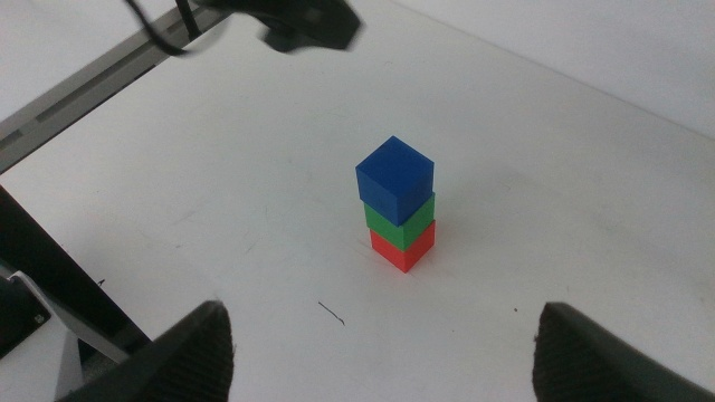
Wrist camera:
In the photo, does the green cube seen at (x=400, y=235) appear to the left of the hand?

No.

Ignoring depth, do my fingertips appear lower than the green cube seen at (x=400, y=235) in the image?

Yes.

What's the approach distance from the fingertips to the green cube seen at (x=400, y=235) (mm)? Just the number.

342

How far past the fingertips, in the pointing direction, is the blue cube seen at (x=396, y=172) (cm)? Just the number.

32.1

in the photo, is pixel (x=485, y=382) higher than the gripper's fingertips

No.

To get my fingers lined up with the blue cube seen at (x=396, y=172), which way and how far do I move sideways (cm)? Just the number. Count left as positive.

-2.7

